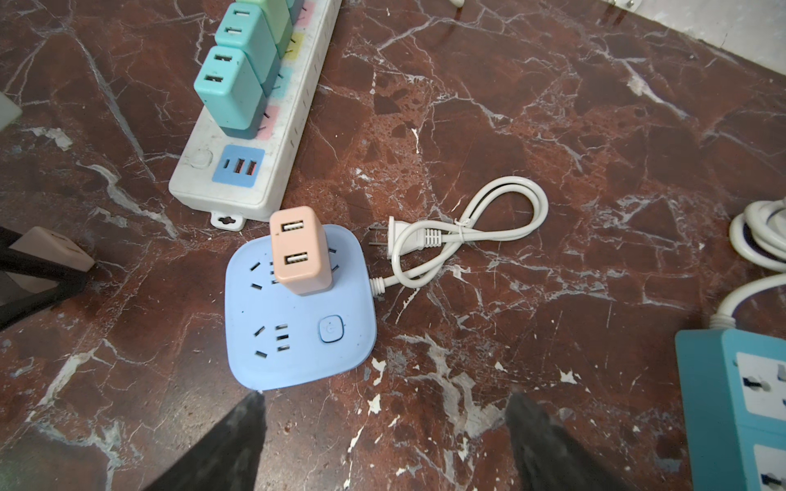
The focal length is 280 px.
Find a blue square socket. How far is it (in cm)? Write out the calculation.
Location: (227, 87)
Edge pixels: (204, 104), (253, 72)
Span in pixels = sqrt((253 - 204)^2 + (104 - 72)^2) = 59 px
Physical span: about 4.2 cm
Distance = focal length * physical span / span in pixels = 280 * 4.2 / 59 = 19.9 cm
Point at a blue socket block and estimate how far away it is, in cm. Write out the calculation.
Location: (241, 159)
Edge pixels: (218, 162), (259, 169)
Span in pixels = sqrt((259 - 218)^2 + (169 - 162)^2) = 42 px
Physical span: about 3.1 cm
Distance = focal length * physical span / span in pixels = 280 * 3.1 / 42 = 20.7 cm
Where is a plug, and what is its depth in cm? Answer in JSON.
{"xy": [301, 260], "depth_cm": 15.5}
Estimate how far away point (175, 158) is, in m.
0.257
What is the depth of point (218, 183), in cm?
21.5
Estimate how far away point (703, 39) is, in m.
0.313
